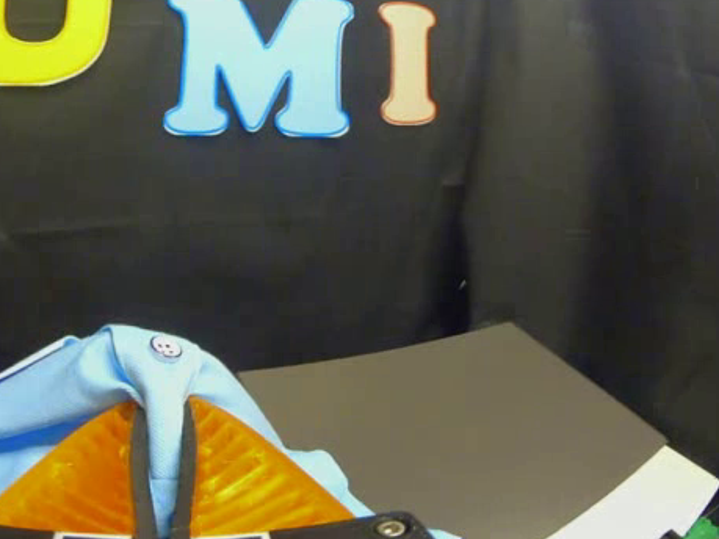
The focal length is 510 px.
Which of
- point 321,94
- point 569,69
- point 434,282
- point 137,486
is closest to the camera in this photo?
point 137,486

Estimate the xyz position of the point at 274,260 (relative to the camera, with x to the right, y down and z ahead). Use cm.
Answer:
(-16.8, -2.0, 101.6)

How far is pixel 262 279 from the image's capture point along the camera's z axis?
1.015m

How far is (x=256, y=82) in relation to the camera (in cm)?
84.6

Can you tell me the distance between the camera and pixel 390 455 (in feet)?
1.254

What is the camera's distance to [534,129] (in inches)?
45.02

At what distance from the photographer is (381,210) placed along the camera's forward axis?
112.8cm

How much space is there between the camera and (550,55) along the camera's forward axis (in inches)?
42.74

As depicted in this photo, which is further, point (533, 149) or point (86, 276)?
point (533, 149)

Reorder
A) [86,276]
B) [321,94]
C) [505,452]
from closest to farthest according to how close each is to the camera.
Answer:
[505,452], [86,276], [321,94]

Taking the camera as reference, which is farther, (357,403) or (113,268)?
(113,268)

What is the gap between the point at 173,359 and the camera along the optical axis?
15.1 centimetres

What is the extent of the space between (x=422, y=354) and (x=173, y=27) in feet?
2.266

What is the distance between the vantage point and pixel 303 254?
105.0 centimetres

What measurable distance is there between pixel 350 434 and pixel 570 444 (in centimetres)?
20.7

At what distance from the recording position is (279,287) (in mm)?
1048

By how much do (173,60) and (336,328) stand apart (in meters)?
0.752

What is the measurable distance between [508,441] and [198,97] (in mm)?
754

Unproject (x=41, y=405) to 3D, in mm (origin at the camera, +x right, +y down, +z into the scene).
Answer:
(-91, 52, 131)

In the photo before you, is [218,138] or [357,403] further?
[218,138]

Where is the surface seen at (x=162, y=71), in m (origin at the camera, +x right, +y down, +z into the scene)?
(-0.313, -0.376, 0.741)

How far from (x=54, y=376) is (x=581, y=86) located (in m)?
1.234

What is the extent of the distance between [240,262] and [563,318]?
789mm
